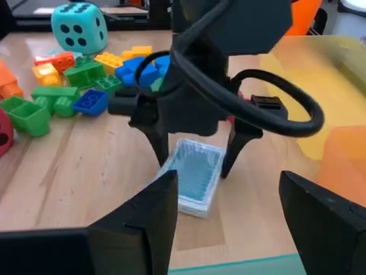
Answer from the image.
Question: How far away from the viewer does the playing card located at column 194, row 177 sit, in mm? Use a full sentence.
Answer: The camera sees the playing card located at column 194, row 177 at a depth of 293 mm.

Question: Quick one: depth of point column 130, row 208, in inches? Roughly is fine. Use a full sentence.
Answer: The distance from the camera to point column 130, row 208 is 3 in.

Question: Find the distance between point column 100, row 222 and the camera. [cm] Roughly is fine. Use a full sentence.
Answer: The distance between the lens and point column 100, row 222 is 7 cm.

